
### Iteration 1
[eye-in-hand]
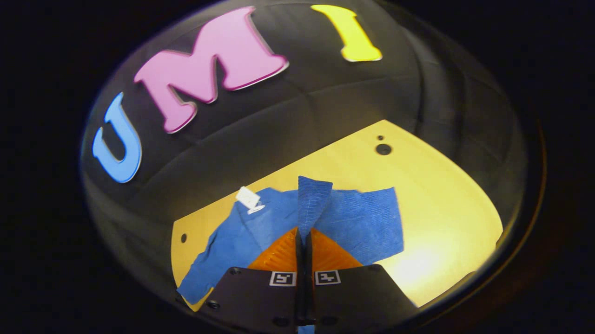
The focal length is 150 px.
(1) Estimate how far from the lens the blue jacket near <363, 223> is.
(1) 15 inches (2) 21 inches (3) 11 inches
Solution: 3

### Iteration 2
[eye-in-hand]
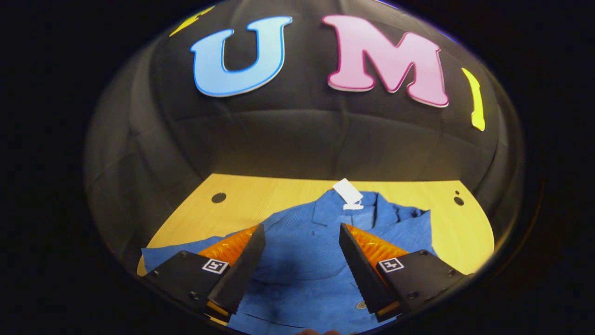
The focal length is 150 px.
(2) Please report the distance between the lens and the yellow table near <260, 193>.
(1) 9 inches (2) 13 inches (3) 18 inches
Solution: 3
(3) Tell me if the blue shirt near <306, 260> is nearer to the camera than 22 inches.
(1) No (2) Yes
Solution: 2
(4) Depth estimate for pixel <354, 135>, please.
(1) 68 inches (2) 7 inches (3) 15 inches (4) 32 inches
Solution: 3

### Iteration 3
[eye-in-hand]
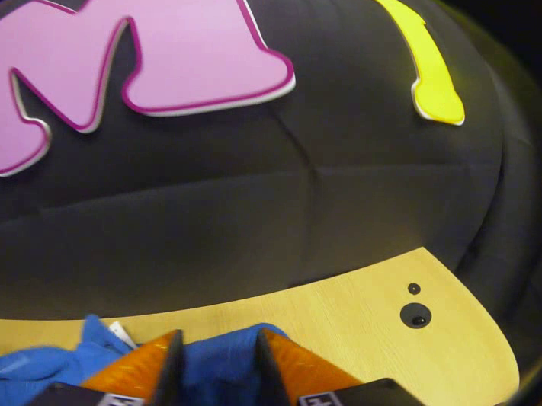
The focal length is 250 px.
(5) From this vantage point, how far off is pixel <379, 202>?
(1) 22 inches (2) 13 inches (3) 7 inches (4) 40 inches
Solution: 2
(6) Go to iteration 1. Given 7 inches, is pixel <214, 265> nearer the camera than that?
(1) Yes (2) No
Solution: 2
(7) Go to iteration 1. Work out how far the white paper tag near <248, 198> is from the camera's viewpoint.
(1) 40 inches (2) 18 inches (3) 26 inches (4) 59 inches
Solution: 2

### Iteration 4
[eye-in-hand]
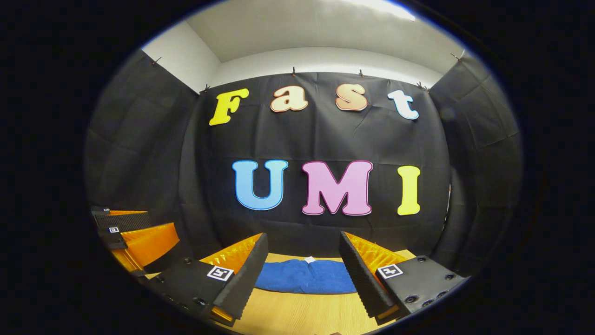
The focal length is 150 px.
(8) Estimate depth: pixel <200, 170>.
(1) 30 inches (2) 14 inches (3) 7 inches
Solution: 1
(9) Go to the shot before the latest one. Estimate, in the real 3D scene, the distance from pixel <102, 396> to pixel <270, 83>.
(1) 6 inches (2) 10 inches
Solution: 2
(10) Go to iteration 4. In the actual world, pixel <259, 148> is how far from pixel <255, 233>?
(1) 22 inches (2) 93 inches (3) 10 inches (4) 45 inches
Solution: 1
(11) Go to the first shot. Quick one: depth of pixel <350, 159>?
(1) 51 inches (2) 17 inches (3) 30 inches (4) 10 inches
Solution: 2
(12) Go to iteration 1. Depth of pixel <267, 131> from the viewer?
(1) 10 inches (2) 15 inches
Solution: 2
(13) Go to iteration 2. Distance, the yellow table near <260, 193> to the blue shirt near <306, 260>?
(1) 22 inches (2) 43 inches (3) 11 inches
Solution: 3
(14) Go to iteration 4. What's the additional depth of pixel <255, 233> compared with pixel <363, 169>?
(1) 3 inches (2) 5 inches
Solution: 2
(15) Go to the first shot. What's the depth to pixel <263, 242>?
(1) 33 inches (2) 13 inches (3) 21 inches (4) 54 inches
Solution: 2
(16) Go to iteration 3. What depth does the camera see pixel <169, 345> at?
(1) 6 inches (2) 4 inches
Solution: 2
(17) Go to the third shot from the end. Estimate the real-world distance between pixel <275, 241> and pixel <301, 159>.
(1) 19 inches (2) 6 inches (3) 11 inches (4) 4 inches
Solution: 3
